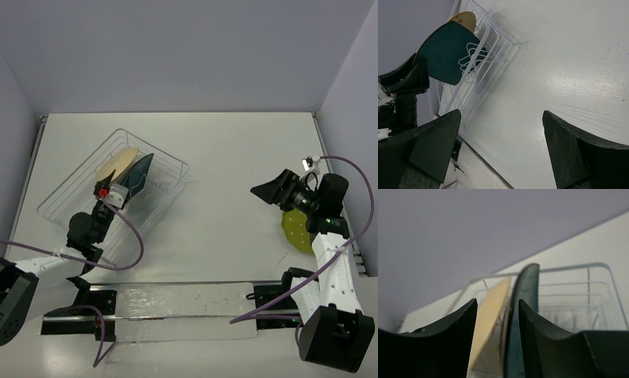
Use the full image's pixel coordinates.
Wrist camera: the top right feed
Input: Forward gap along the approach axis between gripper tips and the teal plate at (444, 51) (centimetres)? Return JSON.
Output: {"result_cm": 28.4}
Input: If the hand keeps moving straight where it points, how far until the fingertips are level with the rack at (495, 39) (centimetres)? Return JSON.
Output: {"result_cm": 37.6}
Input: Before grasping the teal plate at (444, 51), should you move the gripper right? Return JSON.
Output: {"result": false}
